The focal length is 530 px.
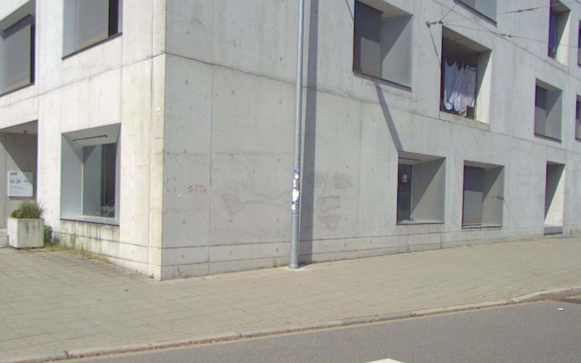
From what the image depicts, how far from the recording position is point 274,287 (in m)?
8.95

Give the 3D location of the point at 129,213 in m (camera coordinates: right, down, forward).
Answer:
(-3.06, 0.58, 9.75)

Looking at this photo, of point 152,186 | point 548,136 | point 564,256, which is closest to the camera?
point 152,186

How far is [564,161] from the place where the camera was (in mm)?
24665

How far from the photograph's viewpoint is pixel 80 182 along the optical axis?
12092 mm

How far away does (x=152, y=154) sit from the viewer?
365 inches

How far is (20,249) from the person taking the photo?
35.3 ft

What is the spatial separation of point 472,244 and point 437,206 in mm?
2257

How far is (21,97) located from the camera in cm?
1357

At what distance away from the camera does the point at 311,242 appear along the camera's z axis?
1197cm

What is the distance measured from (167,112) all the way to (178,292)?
3020 millimetres

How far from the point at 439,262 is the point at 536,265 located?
7.46 ft

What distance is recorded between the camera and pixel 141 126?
9534 millimetres

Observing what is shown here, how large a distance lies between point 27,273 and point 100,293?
1826 millimetres

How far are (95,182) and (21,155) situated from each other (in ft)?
15.2

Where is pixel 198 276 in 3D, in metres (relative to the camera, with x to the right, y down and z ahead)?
(-1.68, 1.65, 9.41)

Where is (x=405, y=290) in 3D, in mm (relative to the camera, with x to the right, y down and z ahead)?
(1995, 1849, 9547)

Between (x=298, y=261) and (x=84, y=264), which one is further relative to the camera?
(x=298, y=261)

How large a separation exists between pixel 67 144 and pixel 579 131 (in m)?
22.9

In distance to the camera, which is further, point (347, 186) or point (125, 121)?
point (347, 186)

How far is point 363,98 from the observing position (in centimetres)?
1345

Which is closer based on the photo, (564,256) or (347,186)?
(347,186)

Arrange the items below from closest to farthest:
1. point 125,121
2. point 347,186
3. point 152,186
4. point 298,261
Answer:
point 152,186 → point 125,121 → point 298,261 → point 347,186
